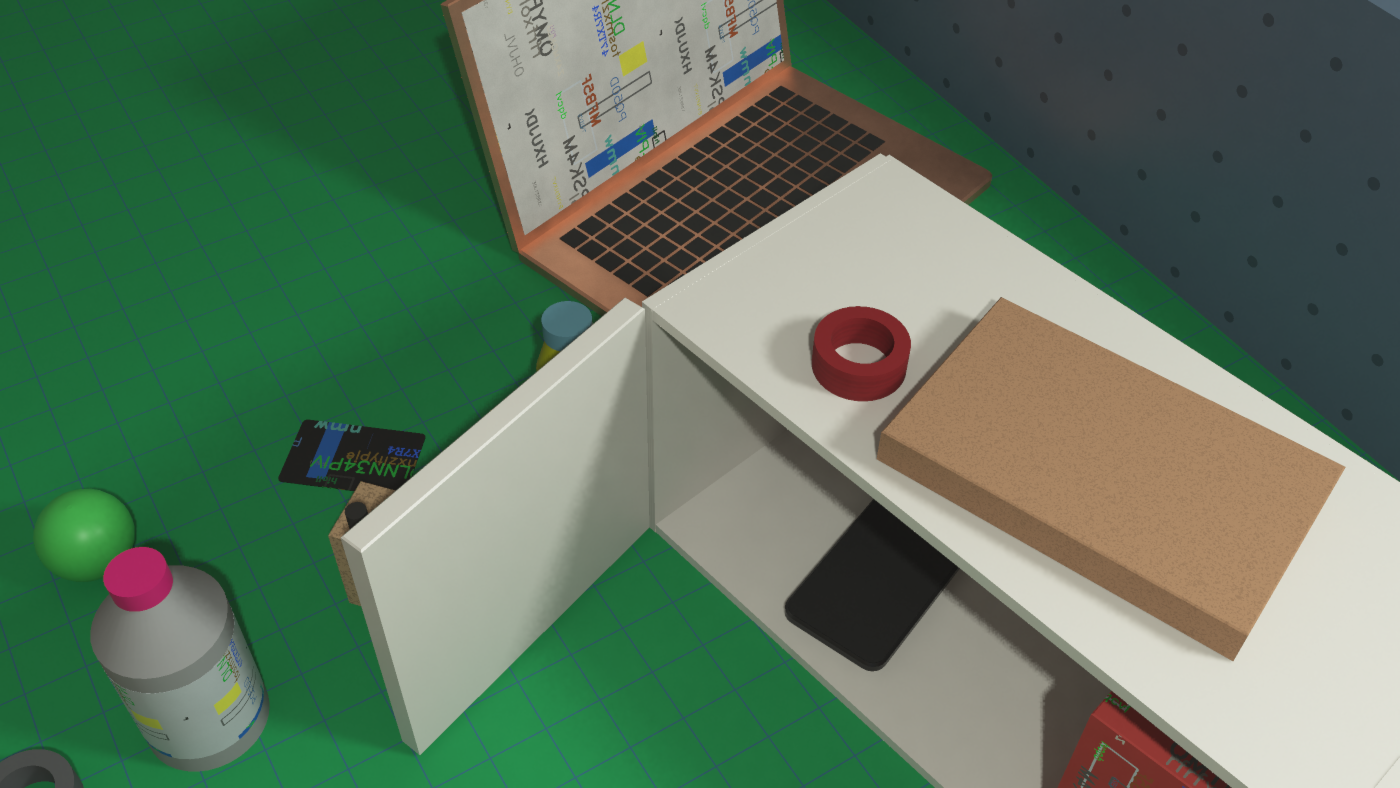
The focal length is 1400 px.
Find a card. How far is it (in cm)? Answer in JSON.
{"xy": [351, 456], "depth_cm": 93.1}
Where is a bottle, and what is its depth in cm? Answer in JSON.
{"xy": [178, 661], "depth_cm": 70.7}
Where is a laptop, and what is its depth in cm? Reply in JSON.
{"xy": [658, 133], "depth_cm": 111.7}
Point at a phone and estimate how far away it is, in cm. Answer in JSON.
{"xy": [870, 589], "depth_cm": 84.9}
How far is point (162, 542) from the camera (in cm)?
88.4
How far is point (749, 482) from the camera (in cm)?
91.2
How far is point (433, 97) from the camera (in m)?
1.193
